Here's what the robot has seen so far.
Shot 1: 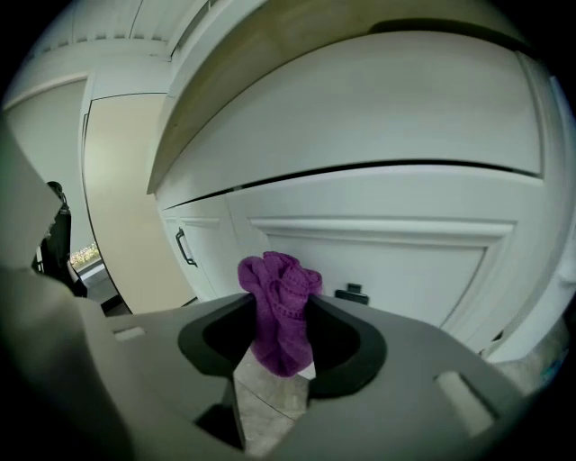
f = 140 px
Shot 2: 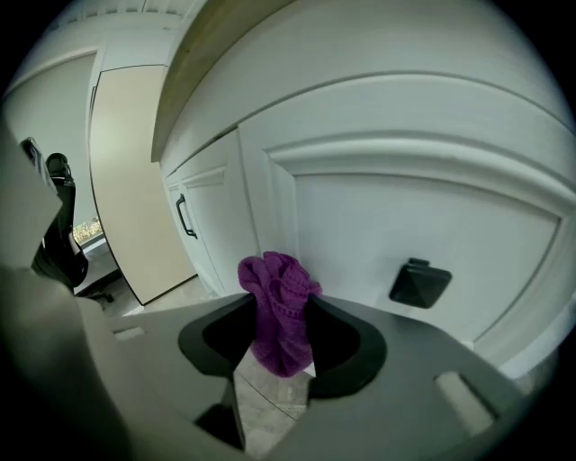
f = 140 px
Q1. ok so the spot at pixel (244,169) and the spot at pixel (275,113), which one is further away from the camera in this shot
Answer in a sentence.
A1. The spot at pixel (244,169) is the more distant one.

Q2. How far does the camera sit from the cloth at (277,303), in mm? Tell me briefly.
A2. Maybe 85 mm.

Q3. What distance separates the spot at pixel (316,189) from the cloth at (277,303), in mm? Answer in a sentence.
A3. I'd say 80 mm.

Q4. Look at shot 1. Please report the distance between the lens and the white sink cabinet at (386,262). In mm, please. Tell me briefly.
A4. 84 mm, roughly.

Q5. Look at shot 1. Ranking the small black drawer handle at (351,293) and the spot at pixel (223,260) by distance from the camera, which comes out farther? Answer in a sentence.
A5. The spot at pixel (223,260) is the farther one.

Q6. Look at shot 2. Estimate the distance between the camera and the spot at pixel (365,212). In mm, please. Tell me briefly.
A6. 71 mm, roughly.

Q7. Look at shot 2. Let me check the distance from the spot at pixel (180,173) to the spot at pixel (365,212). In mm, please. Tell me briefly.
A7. roughly 360 mm

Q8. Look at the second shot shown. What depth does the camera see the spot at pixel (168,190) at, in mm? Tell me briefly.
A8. Close to 423 mm.

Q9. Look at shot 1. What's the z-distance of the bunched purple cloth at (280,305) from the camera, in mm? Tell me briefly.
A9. Approximately 93 mm.

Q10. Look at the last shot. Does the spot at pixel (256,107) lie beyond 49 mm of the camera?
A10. yes

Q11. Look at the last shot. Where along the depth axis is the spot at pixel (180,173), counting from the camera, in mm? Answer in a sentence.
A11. The depth is 251 mm.

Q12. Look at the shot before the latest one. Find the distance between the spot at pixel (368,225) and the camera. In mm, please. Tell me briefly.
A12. Close to 80 mm.

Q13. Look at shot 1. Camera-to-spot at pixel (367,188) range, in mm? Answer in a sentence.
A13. The depth is 73 mm.

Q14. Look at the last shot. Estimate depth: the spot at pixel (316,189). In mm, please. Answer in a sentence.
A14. It's 84 mm away.

